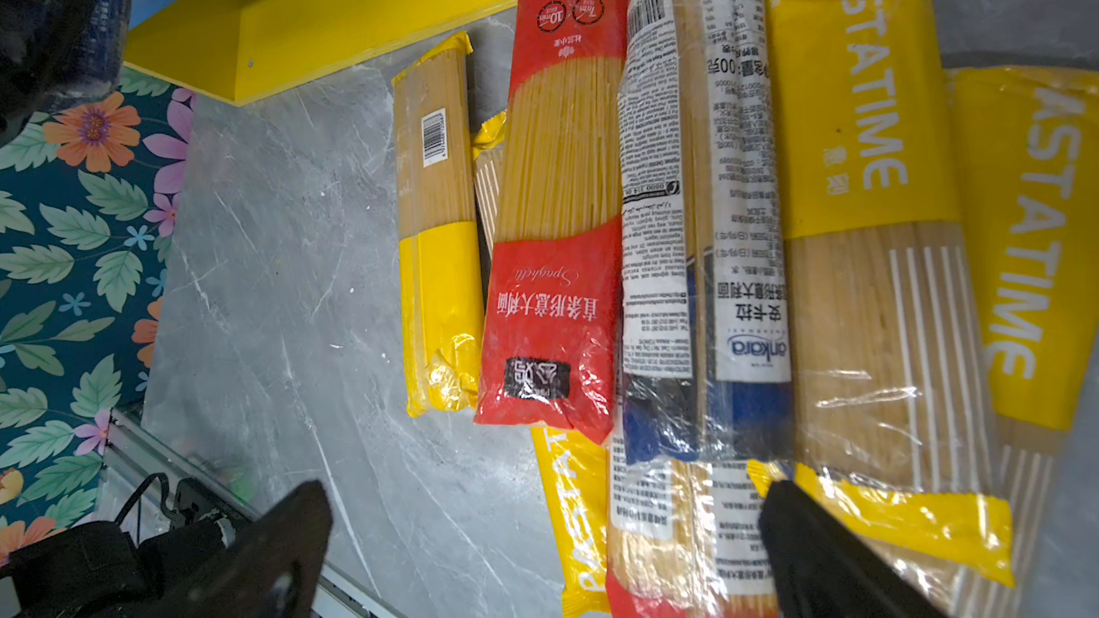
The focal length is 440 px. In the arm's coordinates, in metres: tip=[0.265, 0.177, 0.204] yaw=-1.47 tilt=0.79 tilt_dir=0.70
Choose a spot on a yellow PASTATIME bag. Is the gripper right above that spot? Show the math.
Yellow PASTATIME bag: pixel (573, 462)
Going straight down, the gripper lands at: (676, 408)
Error right in the image: about -0.071 m
Error up in the image: about -0.040 m
Image right, in the arm's axes = (cos(yaw), sin(yaw)) = (cos(-1.47), sin(-1.47)) = (0.101, -0.995)
Image up, in the arm's axes = (-sin(yaw), cos(yaw)) = (0.995, 0.101)
Move = error right * image right + error up * image up = -0.071 * (0.101, -0.995) + (-0.040) * (0.995, 0.101) = (-0.047, 0.067) m
Goal = tip + move = (0.265, 0.177) + (-0.047, 0.067) = (0.218, 0.244) m
Length of the move = sqrt((-0.047)^2 + 0.067^2) = 0.082 m
Lined up (within 0.02 m)? 0.082 >= 0.02, so no
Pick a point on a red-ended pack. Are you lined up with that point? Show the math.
Red-ended pack: pixel (546, 380)
Going straight down, the gripper lands at: (676, 408)
Error right in the image: about -0.070 m
Error up in the image: about 0.008 m
Image right, in the arm's axes = (cos(yaw), sin(yaw)) = (cos(-1.47), sin(-1.47)) = (0.101, -0.995)
Image up, in the arm's axes = (-sin(yaw), cos(yaw)) = (0.995, 0.101)
Move = error right * image right + error up * image up = -0.070 * (0.101, -0.995) + 0.008 * (0.995, 0.101) = (0.001, 0.070) m
Goal = tip + move = (0.265, 0.177) + (0.001, 0.070) = (0.266, 0.247) m
Length of the move = sqrt(0.001^2 + 0.070^2) = 0.070 m
Lined up (within 0.02 m)? 0.070 >= 0.02, so no
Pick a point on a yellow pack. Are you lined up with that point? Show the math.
Yellow pack: pixel (861, 147)
Going straight down, the gripper lands at: (676, 408)
Error right in the image: about 0.082 m
Error up in the image: about 0.109 m
Image right, in the arm's axes = (cos(yaw), sin(yaw)) = (cos(-1.47), sin(-1.47)) = (0.101, -0.995)
Image up, in the arm's axes = (-sin(yaw), cos(yaw)) = (0.995, 0.101)
Move = error right * image right + error up * image up = 0.082 * (0.101, -0.995) + 0.109 * (0.995, 0.101) = (0.117, -0.071) m
Goal = tip + move = (0.265, 0.177) + (0.117, -0.071) = (0.382, 0.106) m
Length of the move = sqrt(0.117^2 + (-0.071)^2) = 0.137 m
Lined up (within 0.02 m)? 0.137 >= 0.02, so no
